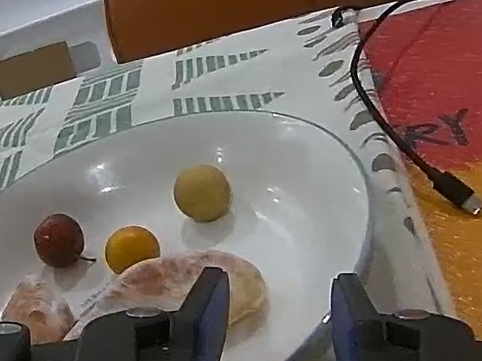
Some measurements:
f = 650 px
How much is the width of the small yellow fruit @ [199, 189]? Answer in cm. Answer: 2.7 centimetres
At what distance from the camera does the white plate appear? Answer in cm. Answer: 27.4 centimetres
